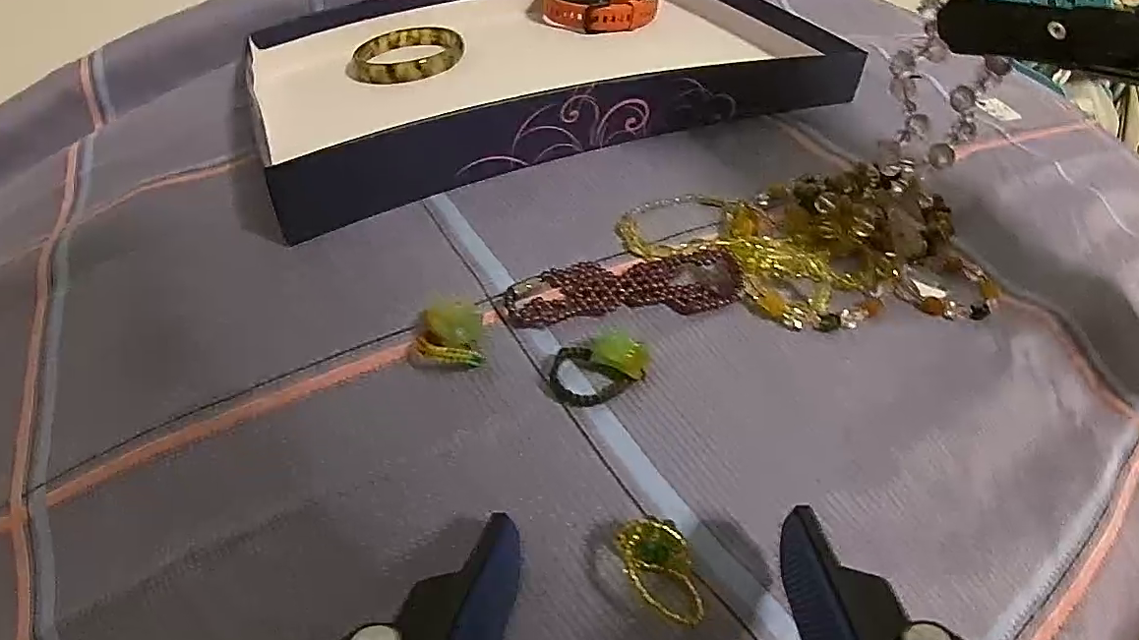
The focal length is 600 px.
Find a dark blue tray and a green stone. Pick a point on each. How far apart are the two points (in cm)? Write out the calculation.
Dark blue tray: pixel (566, 144), depth: about 22.3 cm
Green stone: pixel (656, 570), depth: about 12.7 cm
Offset in the image plane: about 13.8 cm
Depth offset = 22.3 - 12.7 = 9.6 cm
Distance = sqrt(offset in the image plane^2 + depth offset^2) = sqrt(13.8^2 + 9.6^2) = 16.8 cm
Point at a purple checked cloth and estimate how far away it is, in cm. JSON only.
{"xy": [152, 325], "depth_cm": 15.0}
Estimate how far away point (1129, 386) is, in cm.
18.2
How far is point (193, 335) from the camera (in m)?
0.151
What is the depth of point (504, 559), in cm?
10.6
